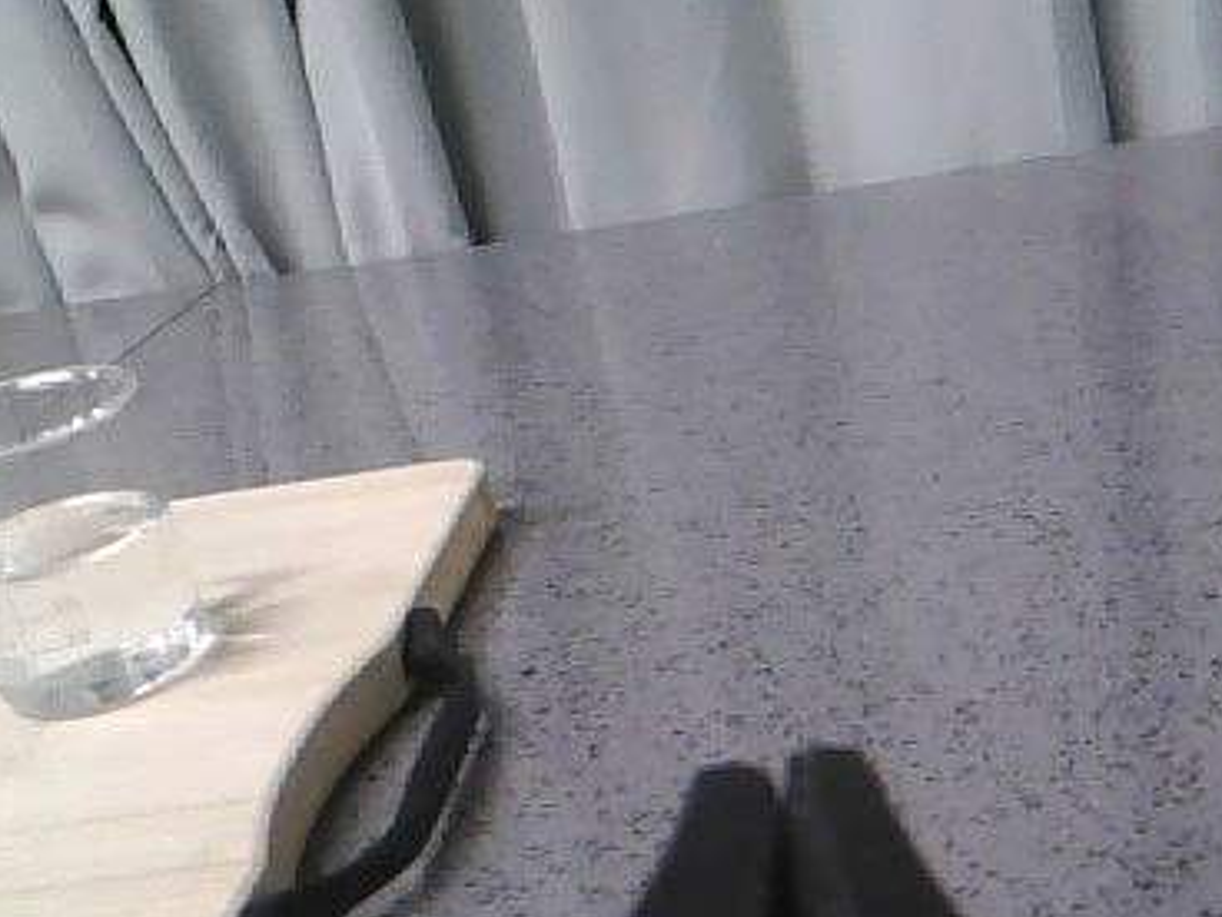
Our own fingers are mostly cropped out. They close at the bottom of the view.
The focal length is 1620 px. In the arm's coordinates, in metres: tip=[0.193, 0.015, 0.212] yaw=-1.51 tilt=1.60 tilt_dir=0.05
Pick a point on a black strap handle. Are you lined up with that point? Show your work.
Black strap handle: pixel (433, 775)
Going straight down, the gripper lands: below the image
Offset right in the image ≈ -0.080 m
Offset up in the image ≈ 0.161 m
Image right, in the arm's axes = (cos(yaw), sin(yaw)) = (cos(-1.51), sin(-1.51)) = (0.061, -0.998)
Image up, in the arm's axes = (-sin(yaw), cos(yaw)) = (0.998, 0.061)
Move = offset right × image right + offset up × image up = -0.080 × (0.061, -0.998) + 0.161 × (0.998, 0.061) = (0.156, 0.090) m
Target = tip + move = (0.193, 0.015) + (0.156, 0.090) = (0.349, 0.105) m
Length of the move = √(0.156² + 0.090²) = 0.180 m
Lined up (within 0.02 m)? 0.180 ≥ 0.02, so no
